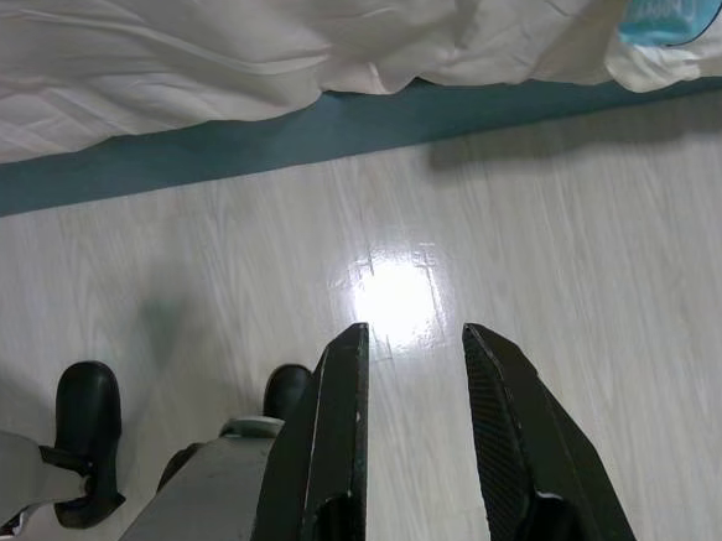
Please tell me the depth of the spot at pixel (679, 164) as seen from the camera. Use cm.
70.9 cm
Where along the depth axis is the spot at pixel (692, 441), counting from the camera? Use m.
0.676 m
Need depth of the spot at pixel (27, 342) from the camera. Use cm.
61.1 cm
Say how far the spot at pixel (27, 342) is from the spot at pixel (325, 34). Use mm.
526 mm
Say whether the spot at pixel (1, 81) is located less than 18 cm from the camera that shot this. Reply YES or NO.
NO
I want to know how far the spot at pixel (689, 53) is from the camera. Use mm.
305 mm
